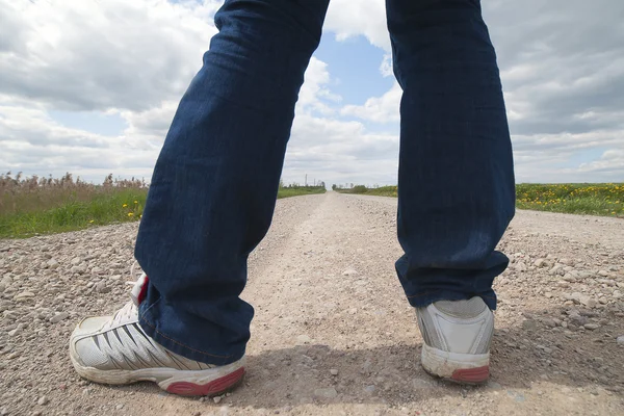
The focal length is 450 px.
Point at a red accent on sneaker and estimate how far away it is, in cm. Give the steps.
Pixel: (208, 387)
Edge pixels: (167, 391), (241, 379)
Apparent size = √((241 − 167)² + (391 − 379)²) = 75 px
Real size ≈ 11.6 cm
Distance = focal length × real size ÷ apparent size = 450 × 11.6 ÷ 75 = 69.6 cm
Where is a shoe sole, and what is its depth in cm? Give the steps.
Pixel: (172, 379)
Edge pixels: (76, 370), (240, 381)
Apparent size = √((240 − 76)² + (381 − 370)²) = 164 px
Real size ≈ 25.6 cm
Distance = focal length × real size ÷ apparent size = 450 × 25.6 ÷ 164 = 70.2 cm
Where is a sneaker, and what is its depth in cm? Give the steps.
Pixel: (143, 355)
Edge pixels: (72, 334), (234, 386)
Apparent size = √((234 − 72)² + (386 − 334)²) = 170 px
Real size ≈ 27.3 cm
Distance = focal length × real size ÷ apparent size = 450 × 27.3 ÷ 170 = 72.3 cm
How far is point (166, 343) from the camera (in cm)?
69.0
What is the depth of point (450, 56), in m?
0.718
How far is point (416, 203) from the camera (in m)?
0.745
